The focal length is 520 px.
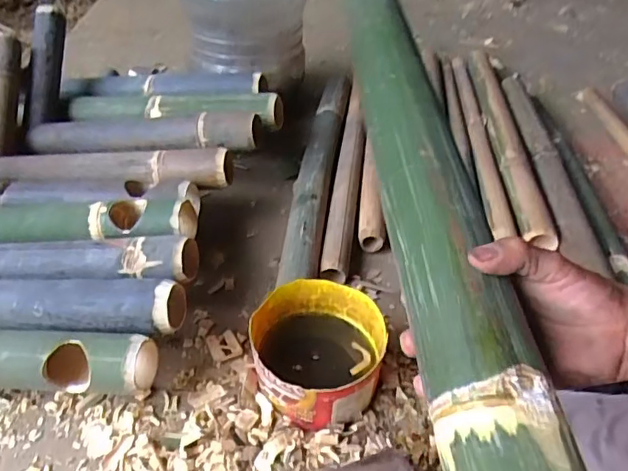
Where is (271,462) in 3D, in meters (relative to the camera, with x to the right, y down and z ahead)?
(-0.046, 0.243, 0.559)

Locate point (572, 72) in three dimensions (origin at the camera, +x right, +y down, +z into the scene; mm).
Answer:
(545, -346, 1143)

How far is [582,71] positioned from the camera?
1.140 m

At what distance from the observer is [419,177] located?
369 mm

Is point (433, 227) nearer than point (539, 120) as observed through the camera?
Yes

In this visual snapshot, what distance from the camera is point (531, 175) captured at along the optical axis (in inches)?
33.24

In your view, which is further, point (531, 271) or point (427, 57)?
point (427, 57)

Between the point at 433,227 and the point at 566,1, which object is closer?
the point at 433,227

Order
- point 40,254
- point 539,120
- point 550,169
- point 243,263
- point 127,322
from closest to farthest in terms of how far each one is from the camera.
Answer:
point 127,322
point 40,254
point 243,263
point 550,169
point 539,120

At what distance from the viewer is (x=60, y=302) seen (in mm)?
584

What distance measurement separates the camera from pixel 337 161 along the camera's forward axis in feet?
2.907

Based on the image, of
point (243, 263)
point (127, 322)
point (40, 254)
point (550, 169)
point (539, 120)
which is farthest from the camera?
point (539, 120)

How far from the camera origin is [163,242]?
63.3 cm

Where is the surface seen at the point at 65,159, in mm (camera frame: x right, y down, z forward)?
(-390, -119, 796)

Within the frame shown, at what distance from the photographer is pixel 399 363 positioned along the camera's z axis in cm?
66.2

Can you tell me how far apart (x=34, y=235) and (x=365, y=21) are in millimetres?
512

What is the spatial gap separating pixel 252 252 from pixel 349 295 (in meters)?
0.218

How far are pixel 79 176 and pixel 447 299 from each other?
66.2 cm

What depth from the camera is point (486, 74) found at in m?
1.084

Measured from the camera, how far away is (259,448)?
568 millimetres

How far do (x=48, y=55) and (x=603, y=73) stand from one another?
109.4 cm

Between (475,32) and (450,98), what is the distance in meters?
0.389

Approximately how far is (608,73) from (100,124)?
1.003 m
